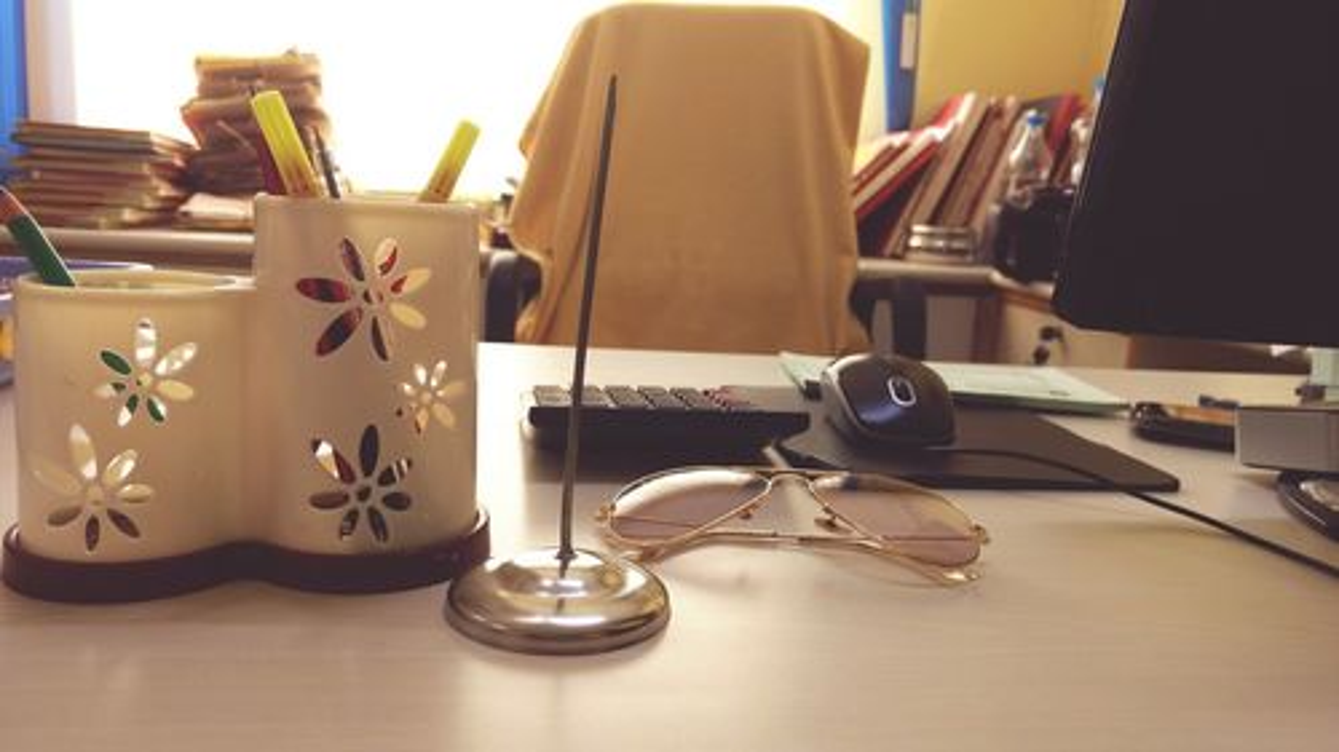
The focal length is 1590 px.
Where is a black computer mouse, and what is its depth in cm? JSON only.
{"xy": [887, 400], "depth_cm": 72.2}
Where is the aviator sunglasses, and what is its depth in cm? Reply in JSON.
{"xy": [839, 520], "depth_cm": 59.3}
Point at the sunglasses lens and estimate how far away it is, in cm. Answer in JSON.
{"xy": [903, 517], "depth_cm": 58.3}
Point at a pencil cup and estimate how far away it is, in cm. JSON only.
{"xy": [365, 381], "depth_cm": 49.9}
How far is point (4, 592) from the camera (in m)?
0.493
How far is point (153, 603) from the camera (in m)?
0.490
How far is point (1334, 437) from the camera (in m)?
0.679
